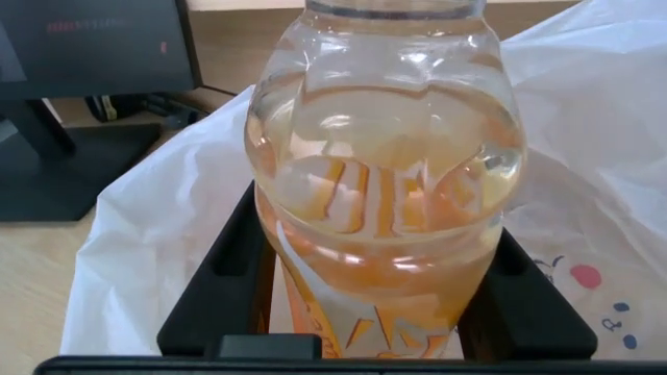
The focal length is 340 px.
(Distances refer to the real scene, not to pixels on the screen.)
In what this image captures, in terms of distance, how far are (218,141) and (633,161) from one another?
169 mm

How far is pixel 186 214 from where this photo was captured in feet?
0.443

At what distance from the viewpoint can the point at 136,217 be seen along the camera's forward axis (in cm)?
12.4

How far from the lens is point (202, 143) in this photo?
0.454ft

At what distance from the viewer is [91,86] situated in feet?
1.043

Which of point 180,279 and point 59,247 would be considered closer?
point 180,279

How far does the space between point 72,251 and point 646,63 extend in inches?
16.06

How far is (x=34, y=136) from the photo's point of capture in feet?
1.335

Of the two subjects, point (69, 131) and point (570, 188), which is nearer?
point (570, 188)

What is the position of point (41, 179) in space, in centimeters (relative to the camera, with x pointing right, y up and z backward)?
(-34.1, 0.8, -39.8)

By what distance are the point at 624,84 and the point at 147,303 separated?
181 mm

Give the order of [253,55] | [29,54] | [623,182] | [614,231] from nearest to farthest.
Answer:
1. [623,182]
2. [614,231]
3. [29,54]
4. [253,55]

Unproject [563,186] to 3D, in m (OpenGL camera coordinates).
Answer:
(0.119, 0.000, -0.175)

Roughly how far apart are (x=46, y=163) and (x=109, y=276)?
1.400 ft

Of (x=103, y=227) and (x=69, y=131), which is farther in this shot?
(x=69, y=131)

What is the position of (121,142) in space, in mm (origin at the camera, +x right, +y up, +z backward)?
(-271, 57, -438)

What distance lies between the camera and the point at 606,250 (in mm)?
193

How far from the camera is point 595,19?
0.388 ft

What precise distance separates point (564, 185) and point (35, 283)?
0.393m

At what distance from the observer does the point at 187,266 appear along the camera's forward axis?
0.458 feet

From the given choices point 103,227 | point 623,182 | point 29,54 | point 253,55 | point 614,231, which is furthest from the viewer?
point 253,55

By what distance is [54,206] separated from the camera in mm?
355
